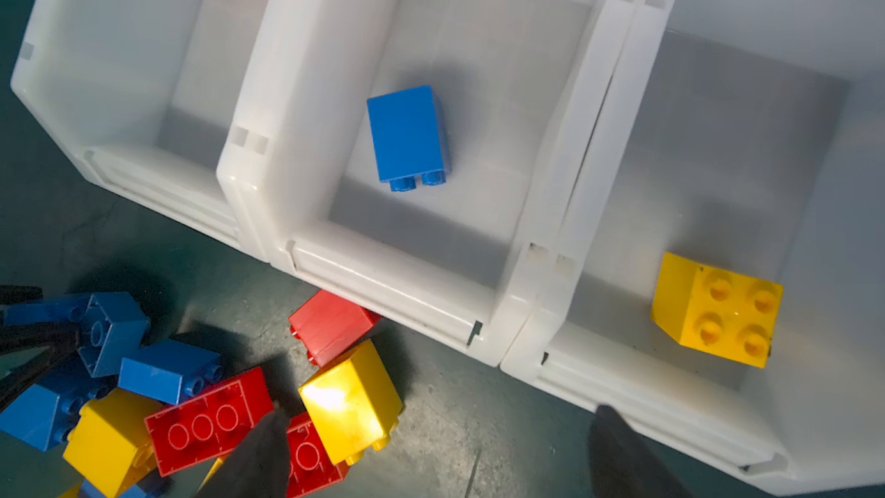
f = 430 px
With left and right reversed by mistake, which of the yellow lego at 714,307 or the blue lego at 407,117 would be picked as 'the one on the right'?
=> the blue lego
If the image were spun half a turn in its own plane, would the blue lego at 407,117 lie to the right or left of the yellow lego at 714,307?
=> right
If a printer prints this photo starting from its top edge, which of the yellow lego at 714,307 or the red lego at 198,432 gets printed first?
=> the yellow lego
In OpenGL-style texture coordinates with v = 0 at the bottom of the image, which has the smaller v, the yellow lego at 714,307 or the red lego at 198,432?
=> the red lego
